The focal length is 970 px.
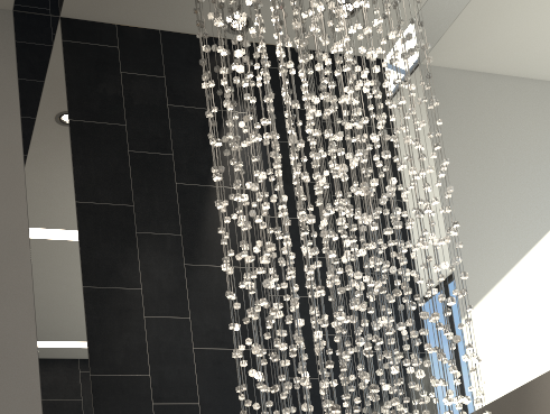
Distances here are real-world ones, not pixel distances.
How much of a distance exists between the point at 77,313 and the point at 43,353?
342 millimetres

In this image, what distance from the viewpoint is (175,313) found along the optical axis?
6.06 meters

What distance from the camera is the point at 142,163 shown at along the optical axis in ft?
21.3

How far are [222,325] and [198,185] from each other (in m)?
0.96

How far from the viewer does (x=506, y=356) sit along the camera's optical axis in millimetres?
6842

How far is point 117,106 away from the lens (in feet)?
21.7

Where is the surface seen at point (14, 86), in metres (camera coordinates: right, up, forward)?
(-1.62, 0.71, 6.40)

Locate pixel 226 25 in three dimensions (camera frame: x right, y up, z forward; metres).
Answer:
(-0.30, 1.05, 6.51)

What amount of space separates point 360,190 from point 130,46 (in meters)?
2.23

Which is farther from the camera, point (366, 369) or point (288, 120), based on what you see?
point (366, 369)

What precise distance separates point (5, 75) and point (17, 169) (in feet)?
2.08

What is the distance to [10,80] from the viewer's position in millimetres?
6416

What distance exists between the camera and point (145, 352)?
5.86 metres

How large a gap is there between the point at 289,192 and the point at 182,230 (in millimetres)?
849

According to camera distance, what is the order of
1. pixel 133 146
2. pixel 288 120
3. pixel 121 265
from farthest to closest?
pixel 133 146
pixel 121 265
pixel 288 120

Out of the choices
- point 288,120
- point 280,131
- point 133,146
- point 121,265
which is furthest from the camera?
point 280,131

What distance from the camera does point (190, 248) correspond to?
6.32 m

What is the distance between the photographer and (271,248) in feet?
16.4

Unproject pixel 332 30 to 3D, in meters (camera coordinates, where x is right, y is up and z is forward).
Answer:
(0.33, 0.99, 6.39)

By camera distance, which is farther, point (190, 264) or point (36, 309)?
point (190, 264)

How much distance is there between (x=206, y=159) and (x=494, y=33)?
234 centimetres

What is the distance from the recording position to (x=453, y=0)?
720 cm
